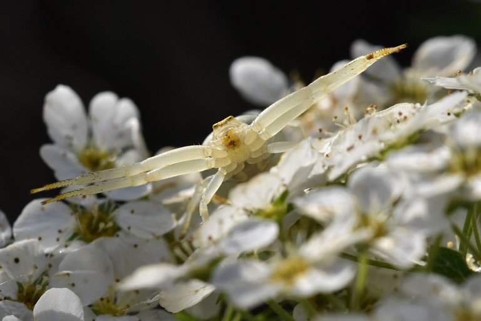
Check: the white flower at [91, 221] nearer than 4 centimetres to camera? no
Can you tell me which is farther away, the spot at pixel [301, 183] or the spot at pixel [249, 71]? the spot at pixel [249, 71]
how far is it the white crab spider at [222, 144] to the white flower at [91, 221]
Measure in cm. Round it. roughly 1 centimetre
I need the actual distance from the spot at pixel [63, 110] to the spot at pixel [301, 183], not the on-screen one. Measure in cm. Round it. roughly 2 centimetres
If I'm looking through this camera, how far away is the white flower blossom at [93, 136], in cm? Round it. roughly 7 centimetres
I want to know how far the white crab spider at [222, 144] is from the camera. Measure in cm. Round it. roughly 6 centimetres
